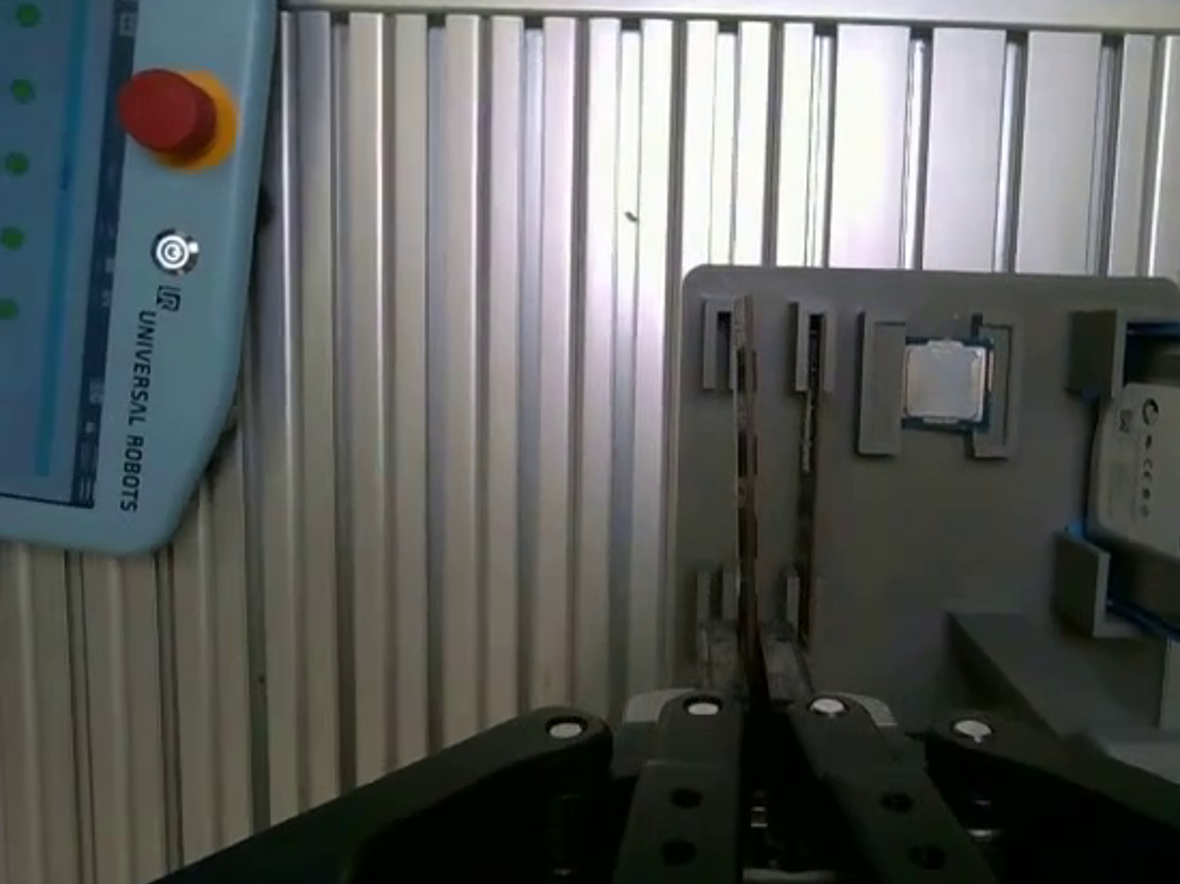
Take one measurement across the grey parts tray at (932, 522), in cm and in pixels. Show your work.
Actual span: about 18.9 cm
Edge pixels: (917, 722), (931, 274)
Span in the image = sqrt((931 - 917)^2 + (722 - 274)^2) = 448 px
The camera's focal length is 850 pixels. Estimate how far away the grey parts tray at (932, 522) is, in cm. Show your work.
Depth = focal length * actual span / span in the image = 850 * 18.9 / 448 = 35.9 cm
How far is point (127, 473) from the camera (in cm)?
32.7
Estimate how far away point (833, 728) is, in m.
0.106
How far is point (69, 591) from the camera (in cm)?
37.0
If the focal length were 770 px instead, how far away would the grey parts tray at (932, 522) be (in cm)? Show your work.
Depth = focal length * actual span / span in the image = 770 * 18.9 / 448 = 32.5 cm
